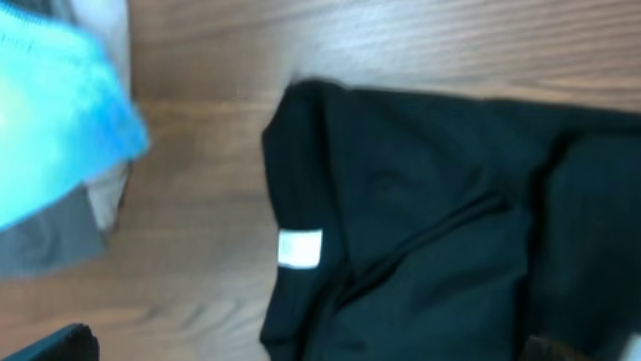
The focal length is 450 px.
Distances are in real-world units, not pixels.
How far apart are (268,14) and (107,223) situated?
7.04 inches

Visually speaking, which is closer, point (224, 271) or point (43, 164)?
point (43, 164)

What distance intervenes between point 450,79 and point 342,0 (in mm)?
95

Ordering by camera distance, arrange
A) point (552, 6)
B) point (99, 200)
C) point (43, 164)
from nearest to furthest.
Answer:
point (43, 164) < point (99, 200) < point (552, 6)

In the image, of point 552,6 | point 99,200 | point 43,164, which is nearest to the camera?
point 43,164

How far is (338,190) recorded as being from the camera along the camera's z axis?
1.048ft

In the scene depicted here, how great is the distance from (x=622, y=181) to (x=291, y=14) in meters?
0.274

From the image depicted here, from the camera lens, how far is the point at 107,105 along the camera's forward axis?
21.0 centimetres

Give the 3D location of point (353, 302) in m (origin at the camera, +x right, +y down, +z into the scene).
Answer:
(0.025, 0.094, 0.339)

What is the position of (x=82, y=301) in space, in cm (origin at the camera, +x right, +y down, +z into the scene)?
(-19.0, 9.7, 34.6)

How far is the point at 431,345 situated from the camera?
36.1 centimetres

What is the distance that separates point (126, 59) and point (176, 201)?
106 millimetres

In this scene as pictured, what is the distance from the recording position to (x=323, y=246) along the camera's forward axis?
33.5 centimetres

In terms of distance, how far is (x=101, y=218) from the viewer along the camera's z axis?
290mm

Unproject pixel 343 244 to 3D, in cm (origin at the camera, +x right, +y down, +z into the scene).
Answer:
(1.7, 4.8, 33.4)

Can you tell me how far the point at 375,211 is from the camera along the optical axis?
32.5 cm

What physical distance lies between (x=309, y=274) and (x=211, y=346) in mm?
109

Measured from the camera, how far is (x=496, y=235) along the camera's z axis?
0.340 m

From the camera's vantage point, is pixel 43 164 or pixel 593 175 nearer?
pixel 43 164

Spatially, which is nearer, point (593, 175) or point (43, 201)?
point (43, 201)

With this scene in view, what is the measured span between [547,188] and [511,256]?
0.190 ft

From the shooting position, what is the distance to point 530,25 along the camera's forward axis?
0.320 m

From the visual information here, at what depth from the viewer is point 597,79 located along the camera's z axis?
33.4 cm
